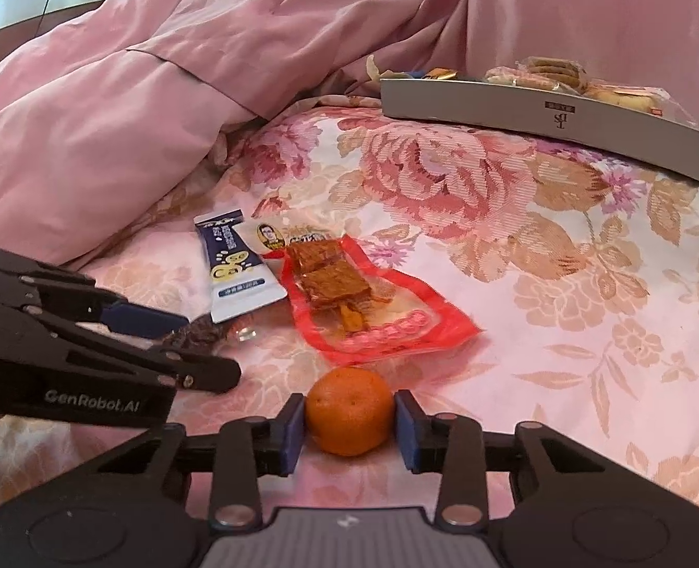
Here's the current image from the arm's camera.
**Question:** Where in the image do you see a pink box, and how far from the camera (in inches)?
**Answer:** I can't answer that: there isn't a pink box in the photo.

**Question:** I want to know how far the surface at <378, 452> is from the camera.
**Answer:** 5.2 inches

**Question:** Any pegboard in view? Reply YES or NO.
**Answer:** NO

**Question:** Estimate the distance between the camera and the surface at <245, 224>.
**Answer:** 11.6 inches

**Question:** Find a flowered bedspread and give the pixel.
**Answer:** <581, 287>

